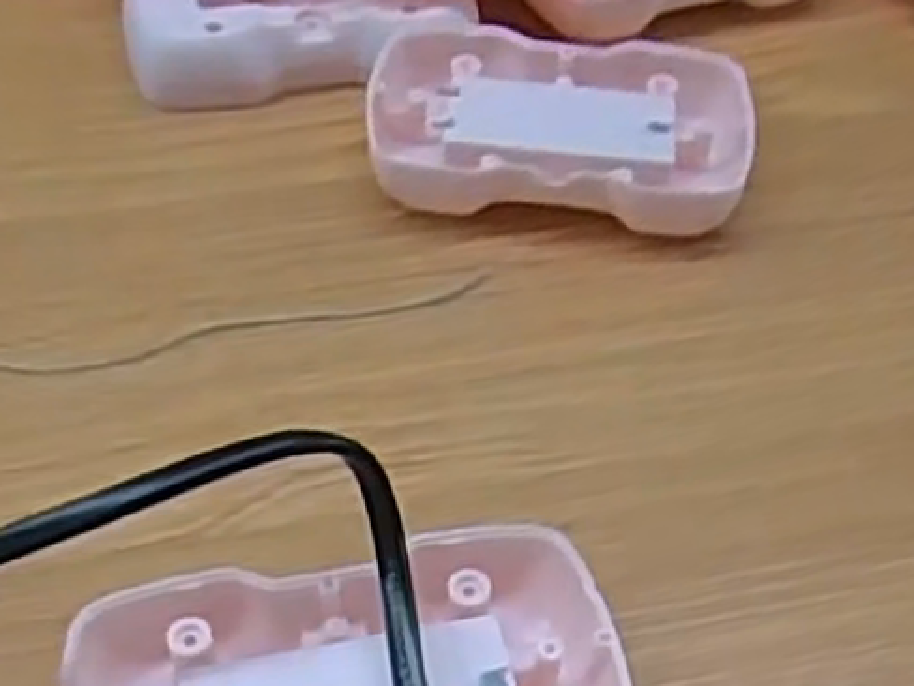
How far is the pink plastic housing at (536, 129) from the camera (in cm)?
33.0
